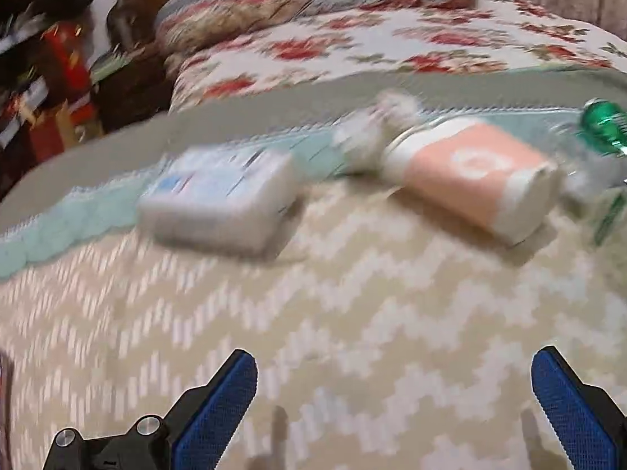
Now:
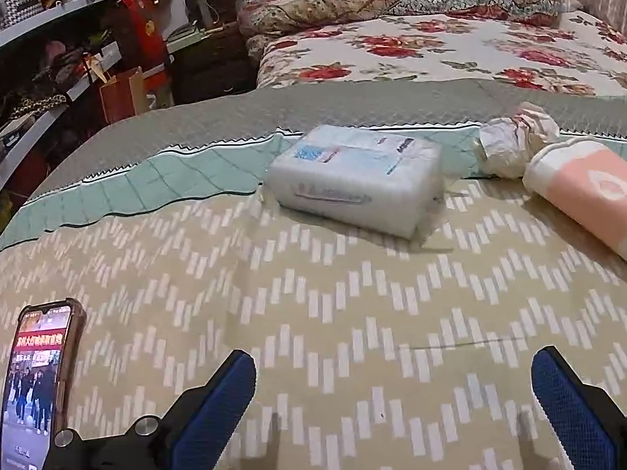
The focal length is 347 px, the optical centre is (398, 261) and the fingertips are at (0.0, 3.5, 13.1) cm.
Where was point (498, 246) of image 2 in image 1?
[354, 248]
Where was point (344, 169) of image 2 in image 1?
[192, 195]
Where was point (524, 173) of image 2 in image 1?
[381, 165]
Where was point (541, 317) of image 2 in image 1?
[399, 319]
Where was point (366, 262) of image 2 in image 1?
[223, 283]
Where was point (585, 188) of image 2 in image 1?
[444, 170]
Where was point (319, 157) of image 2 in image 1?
[175, 186]
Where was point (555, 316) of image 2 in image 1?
[416, 315]
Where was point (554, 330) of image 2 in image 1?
[413, 332]
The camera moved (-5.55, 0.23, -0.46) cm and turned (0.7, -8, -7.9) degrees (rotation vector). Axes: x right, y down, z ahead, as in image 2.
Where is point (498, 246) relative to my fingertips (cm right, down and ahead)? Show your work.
In image 1: (354, 248)
Lens distortion: small
With the camera's turn undone = (354, 248) rotated by (-0.7, 8, 7.9) degrees = (404, 250)
Disparity in x = 404 − 498 = -94 px
Pixels from centre = 404 − 398 = 6 px
Depth = (focal length × move right − pixels from centre × move ahead) ÷ disparity = (347 × (-5.55) − 6 × (-0.46)) ÷ (-94) = (-1925.85 − (-2.76)) ÷ (-94) = -1923.09 ÷ (-94) = 20.5 cm
Right of the camera ≈ 6.1 cm
Down from the camera ≈ -0.9 cm
From the fingertips = (right, down, depth) − fingertips = (6.1, -0.9, 20.5) − (0.0, 3.5, 13.1) = (6.1, -4.4, 7.4) cm
Is that point where the fingertips would close? no
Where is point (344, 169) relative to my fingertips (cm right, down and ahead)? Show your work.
In image 1: (192, 195)
Lens distortion: too large to triangulate
Estimated depth ≈ 19.5 cm
Right of the camera ≈ -3.1 cm
Down from the camera ≈ -5.4 cm
From the fingertips = (right, down, depth) − fingertips = (-3.1, -5.4, 19.5) − (0.0, 3.5, 13.1) = (-3.1, -8.9, 6.4) cm
Is that point where the fingertips would close? no
